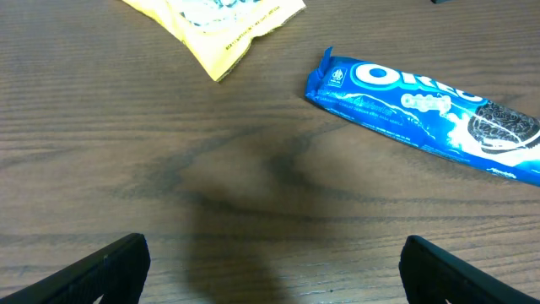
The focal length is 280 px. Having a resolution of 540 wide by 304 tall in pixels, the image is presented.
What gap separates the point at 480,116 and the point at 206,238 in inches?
7.83

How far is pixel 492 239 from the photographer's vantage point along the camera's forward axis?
18.9 cm

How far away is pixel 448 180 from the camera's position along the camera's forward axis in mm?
203

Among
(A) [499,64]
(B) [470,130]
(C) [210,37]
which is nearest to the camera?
(B) [470,130]

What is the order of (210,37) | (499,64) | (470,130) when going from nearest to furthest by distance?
(470,130), (210,37), (499,64)

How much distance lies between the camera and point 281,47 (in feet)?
0.801

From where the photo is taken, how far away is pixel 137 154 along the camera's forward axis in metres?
0.210

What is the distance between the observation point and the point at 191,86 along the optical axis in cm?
23.0

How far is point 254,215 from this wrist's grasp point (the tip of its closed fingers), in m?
0.100

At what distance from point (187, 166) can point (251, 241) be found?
73 millimetres

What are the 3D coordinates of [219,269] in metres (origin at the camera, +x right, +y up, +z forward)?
(-0.035, -0.078, 0.182)

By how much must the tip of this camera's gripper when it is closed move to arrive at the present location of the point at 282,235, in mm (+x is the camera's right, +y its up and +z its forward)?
(8, -24, 94)

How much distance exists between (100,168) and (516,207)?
0.308 metres

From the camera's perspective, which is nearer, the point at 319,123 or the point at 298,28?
the point at 319,123

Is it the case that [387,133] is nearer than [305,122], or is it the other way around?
[387,133]

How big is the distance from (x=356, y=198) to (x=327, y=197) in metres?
0.021

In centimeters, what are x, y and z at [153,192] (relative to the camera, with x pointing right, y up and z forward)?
(-8.7, -3.0, 19.9)

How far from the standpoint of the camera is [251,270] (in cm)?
18.2

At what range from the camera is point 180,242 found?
0.616 feet

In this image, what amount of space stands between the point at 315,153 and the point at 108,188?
0.511ft

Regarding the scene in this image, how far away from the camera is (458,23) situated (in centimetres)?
25.4

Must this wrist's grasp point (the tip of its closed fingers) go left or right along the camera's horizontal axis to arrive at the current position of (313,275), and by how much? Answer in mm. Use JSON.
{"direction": "right", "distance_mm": 28}

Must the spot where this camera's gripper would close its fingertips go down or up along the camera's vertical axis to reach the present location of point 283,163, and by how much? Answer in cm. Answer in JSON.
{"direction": "up", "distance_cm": 2.5}

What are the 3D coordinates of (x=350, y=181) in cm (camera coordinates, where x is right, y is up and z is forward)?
(5.8, -2.2, 20.2)

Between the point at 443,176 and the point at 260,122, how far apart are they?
0.145 meters

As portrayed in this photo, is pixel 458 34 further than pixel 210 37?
Yes

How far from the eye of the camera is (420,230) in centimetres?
19.1
